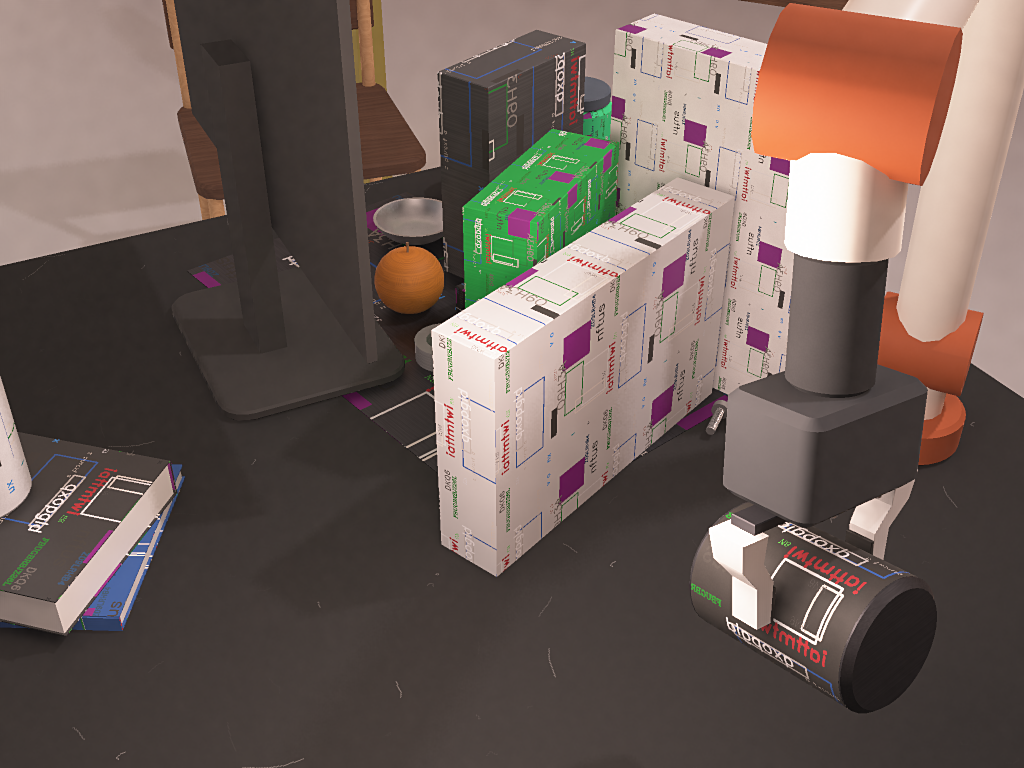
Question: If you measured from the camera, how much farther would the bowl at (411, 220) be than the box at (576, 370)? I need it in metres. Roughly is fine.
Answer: 0.46 m.

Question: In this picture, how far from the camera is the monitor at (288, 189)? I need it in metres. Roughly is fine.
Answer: 0.95 m.

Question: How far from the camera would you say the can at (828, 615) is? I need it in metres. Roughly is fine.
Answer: 0.58 m.

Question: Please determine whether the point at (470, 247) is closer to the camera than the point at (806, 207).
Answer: No.

